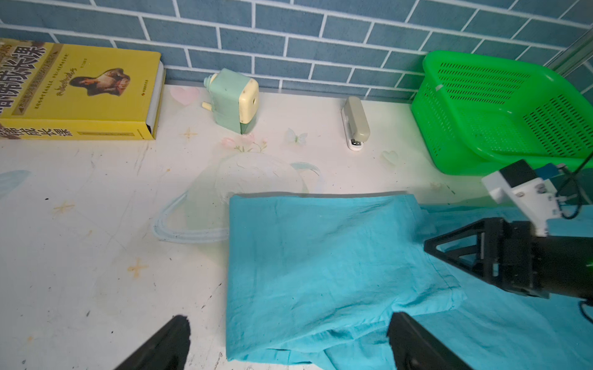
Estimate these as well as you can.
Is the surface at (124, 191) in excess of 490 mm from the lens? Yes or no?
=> no
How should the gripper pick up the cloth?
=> Pinch an edge and lift gently.
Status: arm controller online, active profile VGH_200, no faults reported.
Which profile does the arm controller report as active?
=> VGH_200
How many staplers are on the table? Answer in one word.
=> One
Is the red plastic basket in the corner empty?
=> The plastic basket in the corner is green, not red, and it looks empty.
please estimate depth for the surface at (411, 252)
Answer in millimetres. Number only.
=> 308
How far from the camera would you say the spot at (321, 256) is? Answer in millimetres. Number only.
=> 293
